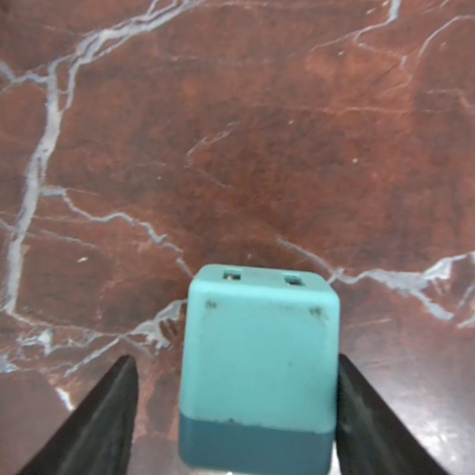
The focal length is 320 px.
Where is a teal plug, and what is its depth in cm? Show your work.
Location: (261, 327)
Edges: (182, 366), (337, 377)
Apparent size = √((337 - 182)² + (377 - 366)²) = 155 px
Real size ≈ 3.8 cm
Depth = focal length · real size / apparent size = 320 · 3.8 / 155 = 7.8 cm
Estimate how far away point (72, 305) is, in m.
0.111
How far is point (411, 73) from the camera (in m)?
0.103
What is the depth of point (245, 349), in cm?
7.8
